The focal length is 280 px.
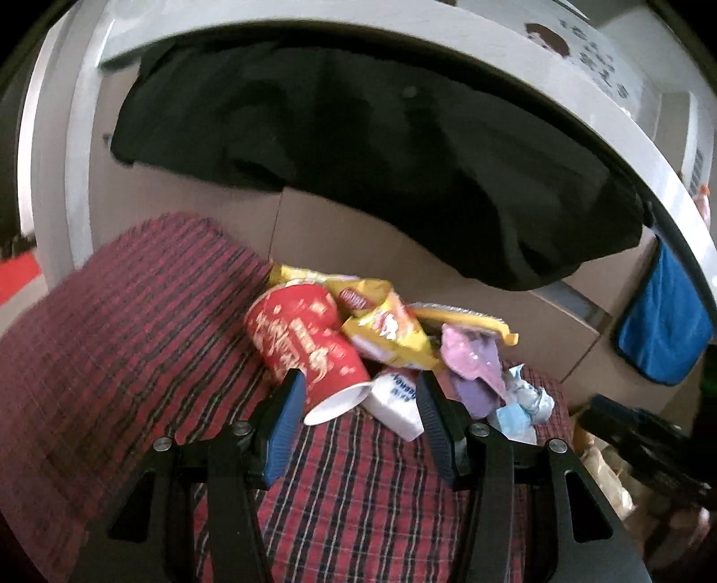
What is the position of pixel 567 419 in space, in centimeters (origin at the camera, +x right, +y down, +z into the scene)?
(25.9, 14.6, 24.9)

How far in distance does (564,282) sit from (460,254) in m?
0.144

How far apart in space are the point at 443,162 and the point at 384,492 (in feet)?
0.782

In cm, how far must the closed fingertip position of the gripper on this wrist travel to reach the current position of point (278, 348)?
6.2

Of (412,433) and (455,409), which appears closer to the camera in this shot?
(455,409)

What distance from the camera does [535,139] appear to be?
0.568 ft

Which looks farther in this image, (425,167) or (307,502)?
(425,167)

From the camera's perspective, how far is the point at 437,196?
0.682 feet

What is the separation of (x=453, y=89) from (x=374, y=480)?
0.305 meters

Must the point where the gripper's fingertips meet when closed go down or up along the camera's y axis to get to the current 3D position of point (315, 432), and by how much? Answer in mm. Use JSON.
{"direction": "down", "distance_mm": 52}

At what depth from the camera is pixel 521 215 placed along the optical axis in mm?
192

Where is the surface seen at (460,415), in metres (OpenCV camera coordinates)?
(0.033, 0.037, 0.082)

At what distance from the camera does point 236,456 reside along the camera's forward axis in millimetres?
61

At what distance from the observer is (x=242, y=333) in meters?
0.218

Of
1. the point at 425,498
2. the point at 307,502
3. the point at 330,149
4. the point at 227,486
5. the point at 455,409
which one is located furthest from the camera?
the point at 330,149

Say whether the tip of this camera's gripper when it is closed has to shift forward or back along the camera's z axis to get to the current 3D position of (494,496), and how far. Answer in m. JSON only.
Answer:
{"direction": "back", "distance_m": 0.085}

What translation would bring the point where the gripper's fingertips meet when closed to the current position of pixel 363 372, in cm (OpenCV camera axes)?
(0.3, 0.8, 3.7)

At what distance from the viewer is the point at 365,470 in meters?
0.155

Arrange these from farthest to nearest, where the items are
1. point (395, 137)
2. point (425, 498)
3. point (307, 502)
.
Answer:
point (395, 137), point (425, 498), point (307, 502)

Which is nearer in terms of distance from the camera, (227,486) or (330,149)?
(227,486)

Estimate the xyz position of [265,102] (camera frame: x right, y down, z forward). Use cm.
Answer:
(-9.4, -20.1, 21.0)

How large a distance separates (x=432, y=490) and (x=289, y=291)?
16.8 cm

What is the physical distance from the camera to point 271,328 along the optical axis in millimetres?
171

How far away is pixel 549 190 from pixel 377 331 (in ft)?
0.636

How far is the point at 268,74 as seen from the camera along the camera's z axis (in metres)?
0.191

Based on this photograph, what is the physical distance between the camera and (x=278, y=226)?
0.297 meters

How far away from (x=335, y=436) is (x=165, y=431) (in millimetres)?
114
